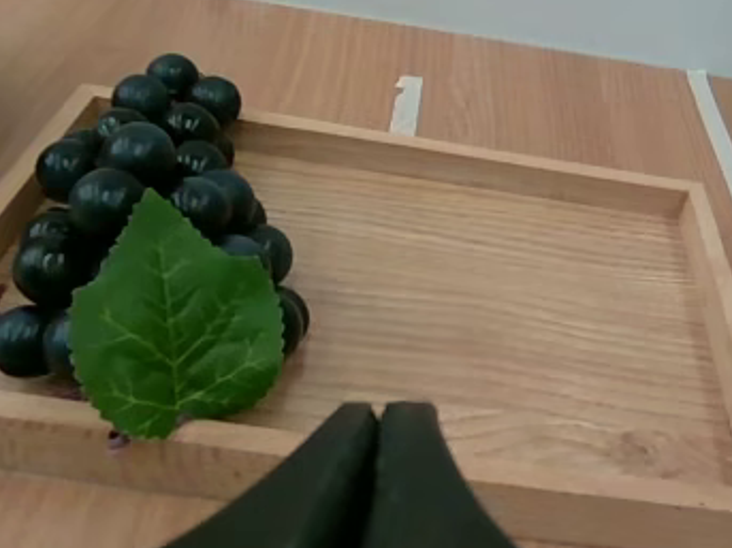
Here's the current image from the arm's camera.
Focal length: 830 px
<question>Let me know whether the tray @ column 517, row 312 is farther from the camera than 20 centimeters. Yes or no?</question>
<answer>yes</answer>
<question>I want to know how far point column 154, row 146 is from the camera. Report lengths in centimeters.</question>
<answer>25.4 centimeters</answer>
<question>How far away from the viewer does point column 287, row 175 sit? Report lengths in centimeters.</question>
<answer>34.2 centimeters</answer>
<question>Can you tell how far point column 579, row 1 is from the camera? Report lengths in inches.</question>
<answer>17.7 inches</answer>
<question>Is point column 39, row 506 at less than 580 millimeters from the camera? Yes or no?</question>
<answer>yes</answer>
